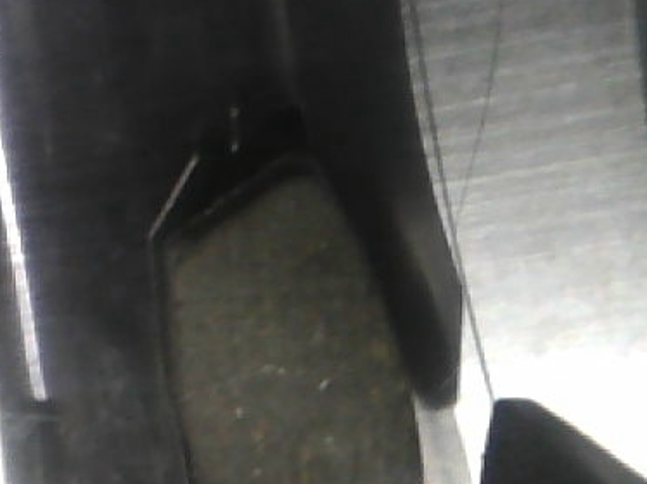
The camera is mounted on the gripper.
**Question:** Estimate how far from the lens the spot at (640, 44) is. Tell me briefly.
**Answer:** 139 mm or so.

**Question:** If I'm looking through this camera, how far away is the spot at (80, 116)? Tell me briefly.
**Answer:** The camera is 126 mm from the spot at (80, 116).

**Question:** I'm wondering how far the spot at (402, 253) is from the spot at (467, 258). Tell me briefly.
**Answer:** Around 11 mm.

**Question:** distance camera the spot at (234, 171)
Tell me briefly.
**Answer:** Roughly 132 mm.

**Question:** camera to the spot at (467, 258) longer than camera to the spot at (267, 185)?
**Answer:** Yes

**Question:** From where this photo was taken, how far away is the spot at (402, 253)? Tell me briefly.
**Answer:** Estimated at 140 mm.

